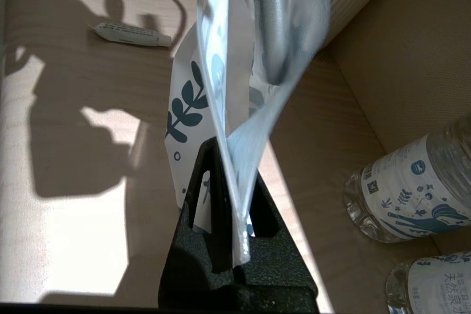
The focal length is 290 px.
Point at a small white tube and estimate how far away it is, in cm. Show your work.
Pixel: (116, 33)
Endpoints: (92, 29), (171, 41)
Apparent span = √((171 - 92)² + (41 - 29)²) = 80 px
Actual span ≈ 6.6 cm
Distance = focal length × actual span / apparent span = 290 × 6.6 / 80 = 23.9 cm
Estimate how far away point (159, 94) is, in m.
0.236
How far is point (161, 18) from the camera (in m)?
0.279
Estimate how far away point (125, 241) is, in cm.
17.5
